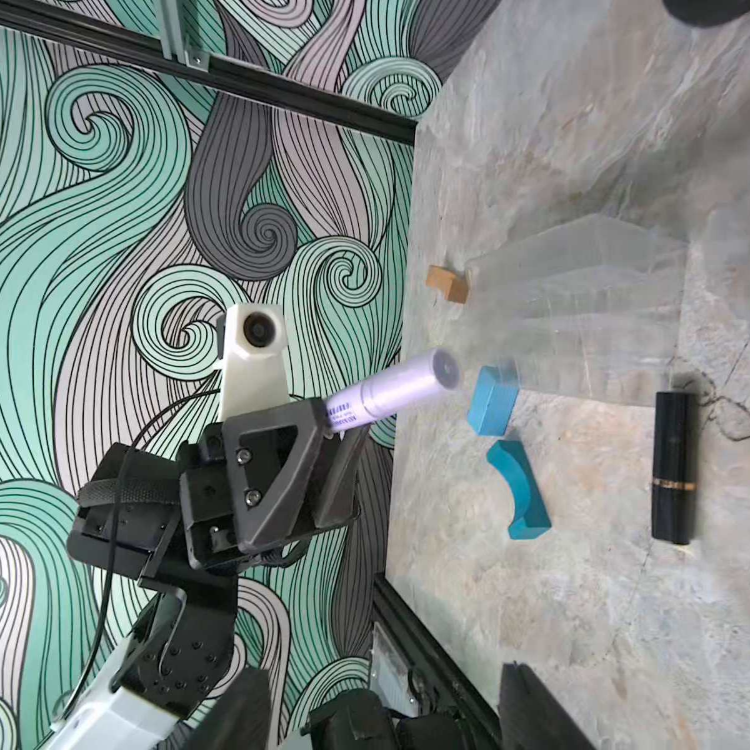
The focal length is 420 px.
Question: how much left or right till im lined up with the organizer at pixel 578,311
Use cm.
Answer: Right: 14.8 cm.

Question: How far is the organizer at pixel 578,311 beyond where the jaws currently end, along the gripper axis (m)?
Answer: 0.241 m.

